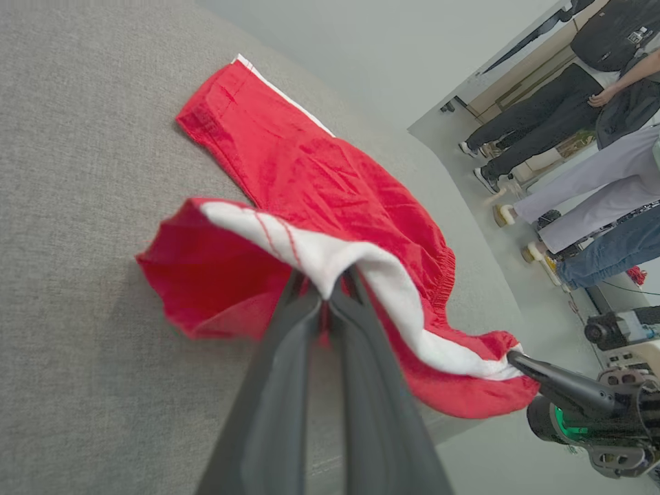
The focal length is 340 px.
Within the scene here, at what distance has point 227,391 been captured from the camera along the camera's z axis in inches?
7.28

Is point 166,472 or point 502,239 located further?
point 502,239

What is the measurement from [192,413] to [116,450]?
0.119 feet

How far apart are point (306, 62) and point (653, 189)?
1713 mm

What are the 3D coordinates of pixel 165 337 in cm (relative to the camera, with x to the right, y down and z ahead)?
(-8.4, 4.7, 16.8)

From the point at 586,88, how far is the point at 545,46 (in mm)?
1003

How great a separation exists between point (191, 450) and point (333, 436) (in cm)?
10.3

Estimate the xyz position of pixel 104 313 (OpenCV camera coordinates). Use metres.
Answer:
(-0.106, 0.031, 0.152)

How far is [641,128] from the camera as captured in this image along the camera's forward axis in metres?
1.614

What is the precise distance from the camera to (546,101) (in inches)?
74.38

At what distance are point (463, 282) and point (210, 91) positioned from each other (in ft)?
1.221

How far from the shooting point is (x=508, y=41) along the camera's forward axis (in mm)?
804

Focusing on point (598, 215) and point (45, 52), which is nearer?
point (45, 52)

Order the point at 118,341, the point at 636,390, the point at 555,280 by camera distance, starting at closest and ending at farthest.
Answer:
the point at 118,341 → the point at 636,390 → the point at 555,280

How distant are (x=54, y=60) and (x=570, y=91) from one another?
7.625 ft

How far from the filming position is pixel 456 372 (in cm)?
21.6

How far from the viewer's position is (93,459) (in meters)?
0.138

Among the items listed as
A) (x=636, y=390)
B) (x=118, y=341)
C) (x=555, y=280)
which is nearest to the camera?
(x=118, y=341)

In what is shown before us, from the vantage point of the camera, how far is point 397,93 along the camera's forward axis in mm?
874

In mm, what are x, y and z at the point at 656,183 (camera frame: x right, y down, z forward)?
(1460, -284, 1503)

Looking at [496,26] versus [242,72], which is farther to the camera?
[496,26]

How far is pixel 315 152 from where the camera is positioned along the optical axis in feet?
0.972

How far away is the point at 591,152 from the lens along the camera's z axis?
7.311 feet
